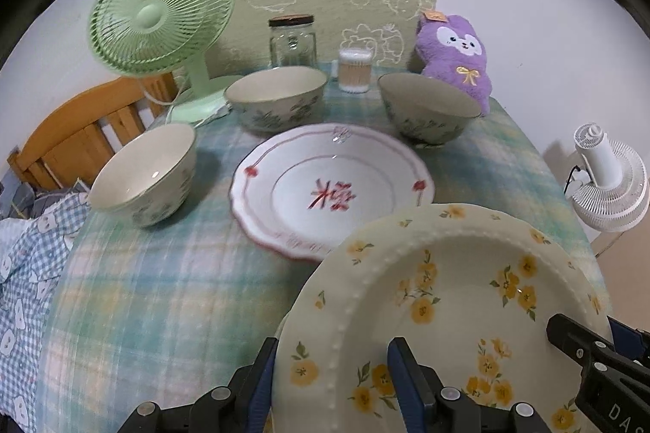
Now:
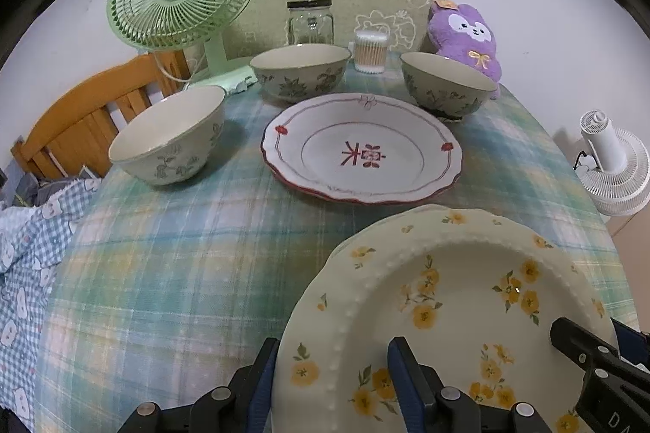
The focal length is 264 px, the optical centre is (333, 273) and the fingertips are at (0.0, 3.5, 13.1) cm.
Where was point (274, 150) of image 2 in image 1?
[242, 197]
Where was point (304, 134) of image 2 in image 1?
[274, 174]
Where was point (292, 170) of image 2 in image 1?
[257, 219]
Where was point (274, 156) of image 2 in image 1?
[241, 205]
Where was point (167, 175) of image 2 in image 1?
[143, 221]
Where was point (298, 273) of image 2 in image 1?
[262, 323]
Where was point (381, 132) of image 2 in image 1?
[354, 167]
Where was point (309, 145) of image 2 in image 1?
[279, 186]
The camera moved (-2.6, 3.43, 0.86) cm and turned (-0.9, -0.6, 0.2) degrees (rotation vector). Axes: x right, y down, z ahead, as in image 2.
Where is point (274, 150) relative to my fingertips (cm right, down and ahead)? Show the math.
Match in image 1: (242, 197)
Lens distortion: too large to triangulate
Estimated depth ≈ 19.5 cm
Right of the camera ≈ -4.8 cm
Down from the camera ≈ -10.1 cm
Offset = (right, down, depth) - fingertips = (-4.8, -10.1, 19.5) - (0.0, 3.5, 13.1) = (-4.8, -13.6, 6.4) cm
Would closing now pinch that exact spot? no
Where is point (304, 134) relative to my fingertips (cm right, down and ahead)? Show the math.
Match in image 1: (274, 174)
Lens distortion: too large to triangulate
Estimated depth ≈ 23.1 cm
Right of the camera ≈ -2.9 cm
Down from the camera ≈ -13.6 cm
Offset = (right, down, depth) - fingertips = (-2.9, -13.6, 23.1) - (0.0, 3.5, 13.1) = (-2.9, -17.1, 10.0) cm
Would closing now pinch that exact spot? no
